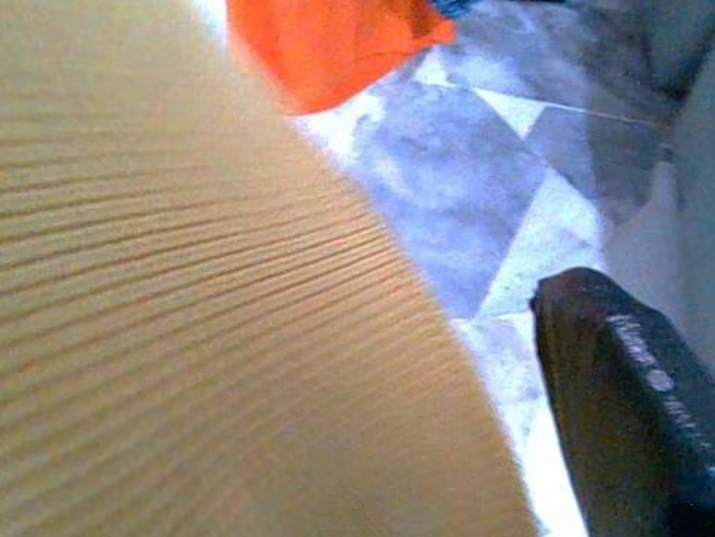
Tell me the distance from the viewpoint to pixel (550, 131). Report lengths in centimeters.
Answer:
around 97.5 cm
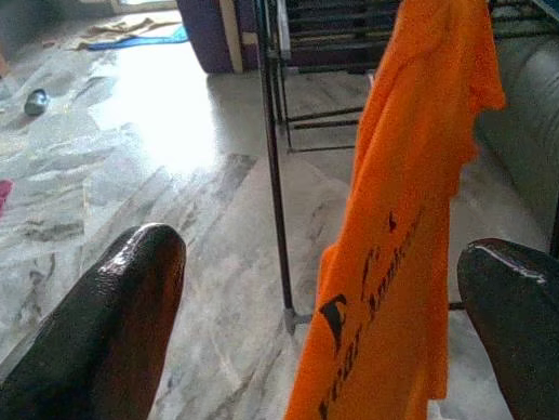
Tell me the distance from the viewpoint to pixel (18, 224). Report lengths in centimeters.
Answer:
around 119.8 cm
